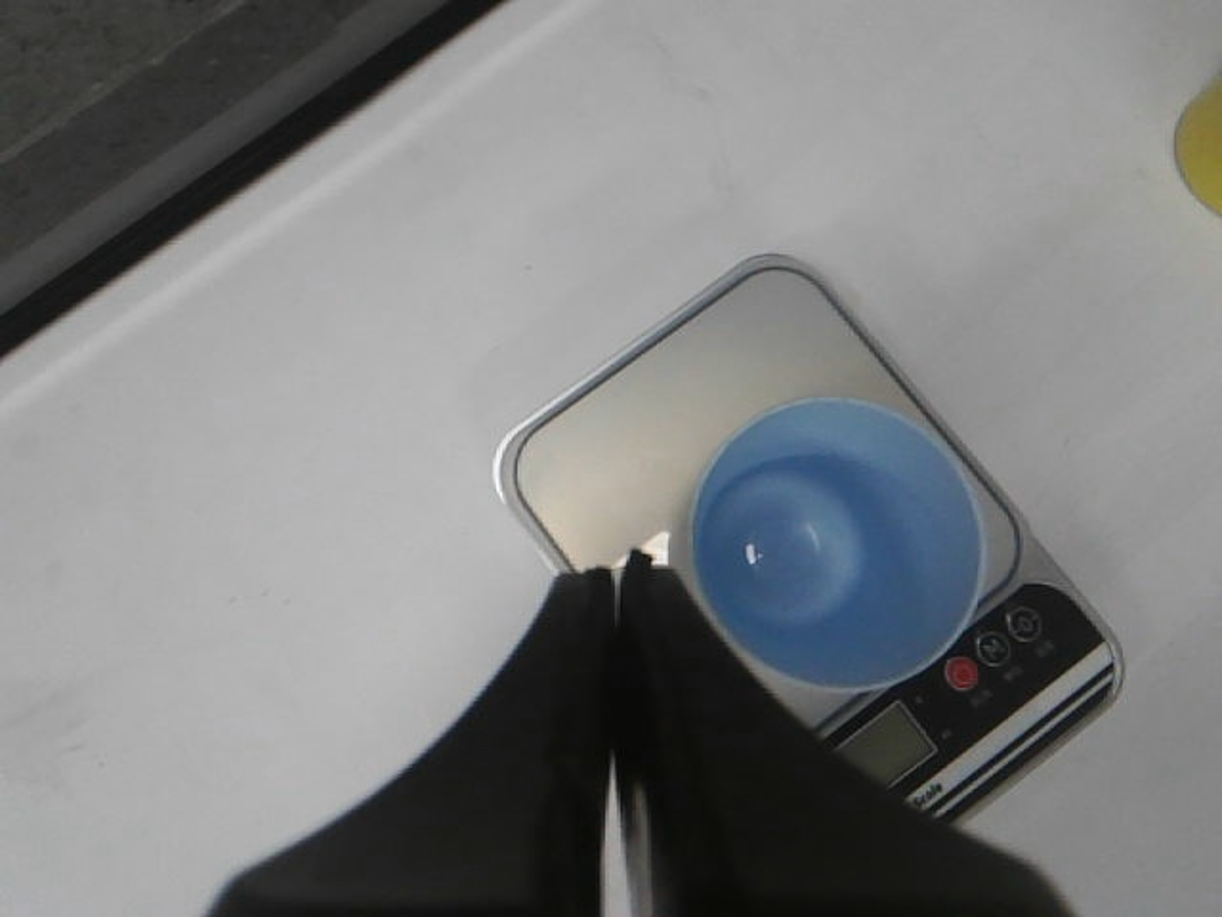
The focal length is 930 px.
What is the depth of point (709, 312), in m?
0.337
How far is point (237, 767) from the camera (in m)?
0.347
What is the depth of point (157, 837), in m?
0.343
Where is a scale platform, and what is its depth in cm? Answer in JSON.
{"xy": [600, 472], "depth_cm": 32.6}
